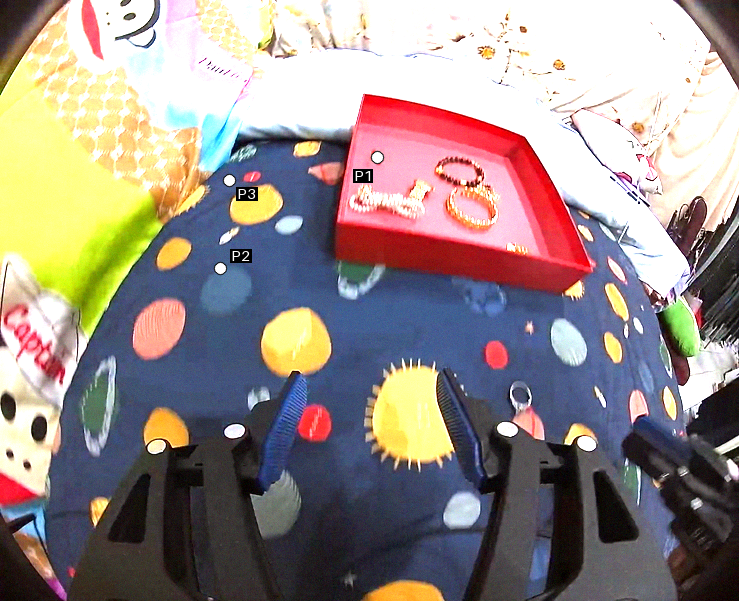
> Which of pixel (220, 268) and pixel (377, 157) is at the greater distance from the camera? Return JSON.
{"result": "pixel (377, 157)"}
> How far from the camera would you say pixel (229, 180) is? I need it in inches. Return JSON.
{"result_in": 11.1}
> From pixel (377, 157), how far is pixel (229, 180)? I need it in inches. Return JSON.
{"result_in": 6.9}
